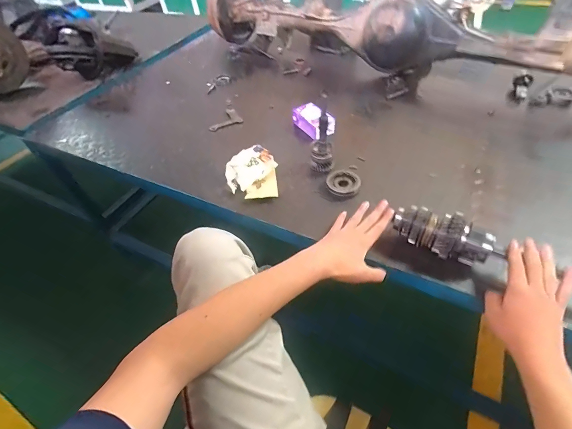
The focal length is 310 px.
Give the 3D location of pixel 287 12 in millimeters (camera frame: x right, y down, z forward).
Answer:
(5, -686, 1036)

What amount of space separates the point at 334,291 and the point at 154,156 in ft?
1.93

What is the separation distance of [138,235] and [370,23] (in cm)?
117.5

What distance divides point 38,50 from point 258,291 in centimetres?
182.9

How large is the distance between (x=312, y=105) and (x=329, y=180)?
0.866 feet

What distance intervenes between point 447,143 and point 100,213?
4.510ft

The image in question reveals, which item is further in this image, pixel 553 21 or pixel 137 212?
pixel 137 212

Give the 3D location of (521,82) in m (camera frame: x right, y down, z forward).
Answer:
(0.650, -0.365, 0.844)

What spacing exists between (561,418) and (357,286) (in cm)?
49.5

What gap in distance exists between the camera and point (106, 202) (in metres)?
1.33

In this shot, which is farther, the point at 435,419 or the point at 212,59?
the point at 212,59

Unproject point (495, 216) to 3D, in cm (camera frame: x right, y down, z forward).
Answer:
(38.9, 0.4, 56.6)

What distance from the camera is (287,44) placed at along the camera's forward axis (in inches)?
45.67

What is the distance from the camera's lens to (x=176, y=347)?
0.35m

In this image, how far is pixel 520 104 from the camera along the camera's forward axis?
83.5cm

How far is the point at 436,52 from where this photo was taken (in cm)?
82.7

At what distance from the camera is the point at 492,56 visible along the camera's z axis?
74.4cm

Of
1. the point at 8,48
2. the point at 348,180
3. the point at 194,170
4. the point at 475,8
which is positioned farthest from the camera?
the point at 475,8

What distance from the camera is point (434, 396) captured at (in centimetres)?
67.1

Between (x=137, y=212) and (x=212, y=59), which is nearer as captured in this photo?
(x=212, y=59)

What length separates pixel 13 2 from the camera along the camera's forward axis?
53.63 inches

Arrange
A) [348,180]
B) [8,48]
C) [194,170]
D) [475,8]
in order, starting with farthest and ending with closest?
[475,8]
[8,48]
[194,170]
[348,180]

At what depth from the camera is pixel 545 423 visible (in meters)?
0.33
